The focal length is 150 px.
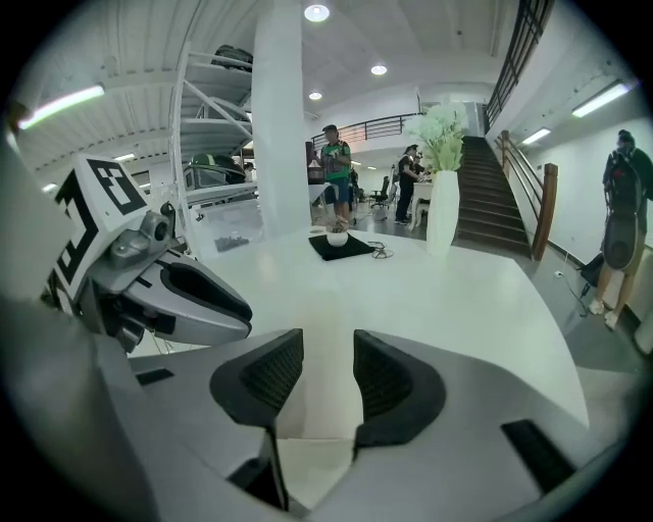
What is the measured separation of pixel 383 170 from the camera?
5.147m

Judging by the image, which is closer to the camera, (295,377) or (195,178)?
(295,377)

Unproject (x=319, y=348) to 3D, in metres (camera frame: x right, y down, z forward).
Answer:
(-0.010, 0.105, 0.161)

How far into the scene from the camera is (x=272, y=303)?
0.238 m

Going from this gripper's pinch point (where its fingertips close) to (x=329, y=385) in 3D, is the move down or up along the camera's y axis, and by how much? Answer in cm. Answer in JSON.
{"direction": "down", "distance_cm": 6.9}

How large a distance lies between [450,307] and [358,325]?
14.9cm

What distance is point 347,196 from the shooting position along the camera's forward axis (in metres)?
2.028

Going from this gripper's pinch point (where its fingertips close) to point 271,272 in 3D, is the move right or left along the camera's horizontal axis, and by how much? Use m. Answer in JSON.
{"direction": "left", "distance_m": 0.120}

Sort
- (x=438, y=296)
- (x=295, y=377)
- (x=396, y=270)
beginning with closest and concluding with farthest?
(x=295, y=377)
(x=438, y=296)
(x=396, y=270)

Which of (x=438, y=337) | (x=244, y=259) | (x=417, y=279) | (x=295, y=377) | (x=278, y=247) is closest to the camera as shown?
(x=295, y=377)

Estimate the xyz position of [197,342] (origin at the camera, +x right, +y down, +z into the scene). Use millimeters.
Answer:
(-102, 67, 90)

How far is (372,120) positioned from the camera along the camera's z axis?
450.8 cm

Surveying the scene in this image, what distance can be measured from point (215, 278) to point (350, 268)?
0.251 m

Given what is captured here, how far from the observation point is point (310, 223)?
104.6cm

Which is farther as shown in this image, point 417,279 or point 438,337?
point 417,279

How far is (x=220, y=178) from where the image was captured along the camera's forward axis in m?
0.776

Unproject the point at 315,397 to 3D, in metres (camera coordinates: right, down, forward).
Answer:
(-0.011, 0.128, 0.111)

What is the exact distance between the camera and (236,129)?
2.579 feet

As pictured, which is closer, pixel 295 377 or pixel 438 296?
pixel 295 377

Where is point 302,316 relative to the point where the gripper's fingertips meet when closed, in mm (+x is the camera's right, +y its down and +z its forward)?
(-29, 33, 102)

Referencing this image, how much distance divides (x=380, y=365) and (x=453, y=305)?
21.0 cm

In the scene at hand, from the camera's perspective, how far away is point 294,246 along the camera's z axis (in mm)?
494

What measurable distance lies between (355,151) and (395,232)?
4.815 m

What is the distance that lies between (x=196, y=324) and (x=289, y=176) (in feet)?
3.052

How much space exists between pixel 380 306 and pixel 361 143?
6.724 metres

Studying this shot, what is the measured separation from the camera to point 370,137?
15.997 feet

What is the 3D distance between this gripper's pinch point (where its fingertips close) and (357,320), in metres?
0.105
